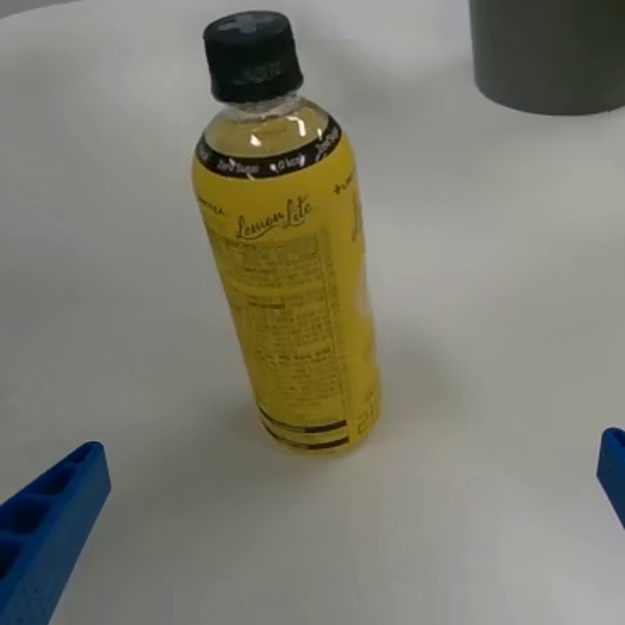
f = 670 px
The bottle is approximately 5.8 cm in width.
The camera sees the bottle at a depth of 23.4 cm.
